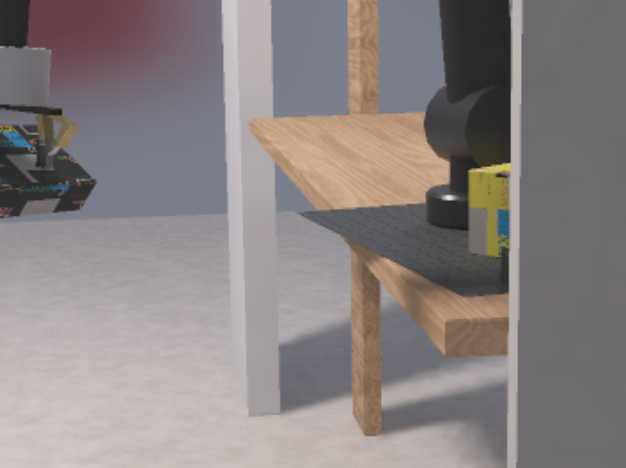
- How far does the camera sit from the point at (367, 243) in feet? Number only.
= 4.3
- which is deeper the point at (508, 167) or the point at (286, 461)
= point at (286, 461)
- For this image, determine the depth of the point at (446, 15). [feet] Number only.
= 4.5
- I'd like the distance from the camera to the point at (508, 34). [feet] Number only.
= 4.5
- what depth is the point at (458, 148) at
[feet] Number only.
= 4.5
